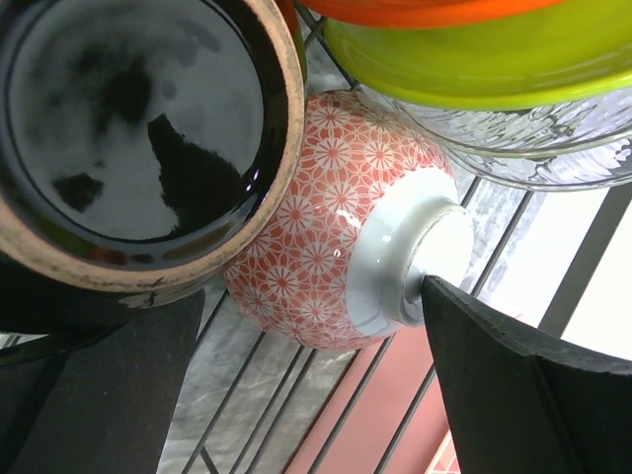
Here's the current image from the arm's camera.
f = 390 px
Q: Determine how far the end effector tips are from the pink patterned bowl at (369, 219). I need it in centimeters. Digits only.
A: 3.8
